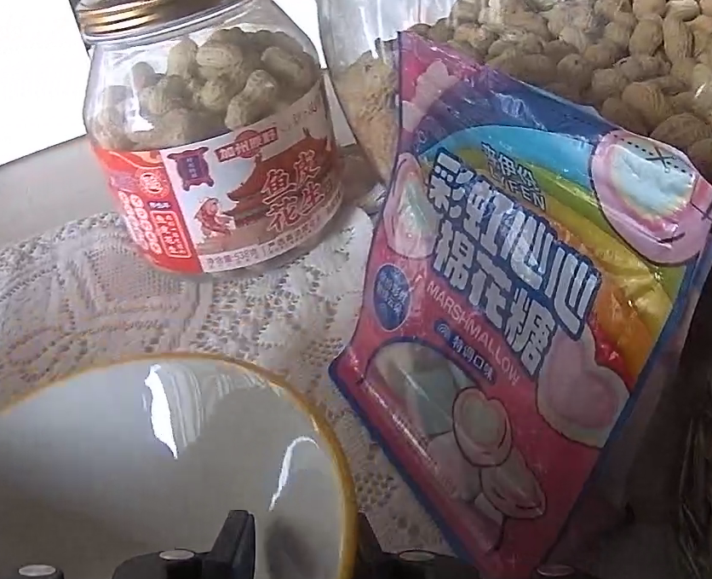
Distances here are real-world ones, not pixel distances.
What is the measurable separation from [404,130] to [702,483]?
0.458 ft

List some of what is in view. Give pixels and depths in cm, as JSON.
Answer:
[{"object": "peanut jar", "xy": [212, 142], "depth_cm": 26.0}]

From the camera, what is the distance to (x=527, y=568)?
172 millimetres

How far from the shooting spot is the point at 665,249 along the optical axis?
120 mm

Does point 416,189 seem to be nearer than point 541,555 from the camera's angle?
No

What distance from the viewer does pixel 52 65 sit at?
52.63 inches

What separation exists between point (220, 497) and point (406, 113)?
13.2 cm

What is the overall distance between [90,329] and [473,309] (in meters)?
0.20

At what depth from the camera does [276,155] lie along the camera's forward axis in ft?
0.91

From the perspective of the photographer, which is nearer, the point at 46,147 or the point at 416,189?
the point at 416,189

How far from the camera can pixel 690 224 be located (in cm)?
11.3

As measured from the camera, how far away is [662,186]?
11.7cm

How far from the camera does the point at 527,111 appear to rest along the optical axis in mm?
148

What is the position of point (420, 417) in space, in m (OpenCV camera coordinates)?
(0.022, 0.043, 0.212)

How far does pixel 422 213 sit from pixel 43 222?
1.21 m

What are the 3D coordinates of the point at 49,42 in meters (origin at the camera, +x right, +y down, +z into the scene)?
(-0.700, -0.610, 1.300)

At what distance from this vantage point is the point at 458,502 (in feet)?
0.65

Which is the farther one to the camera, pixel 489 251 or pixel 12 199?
pixel 12 199
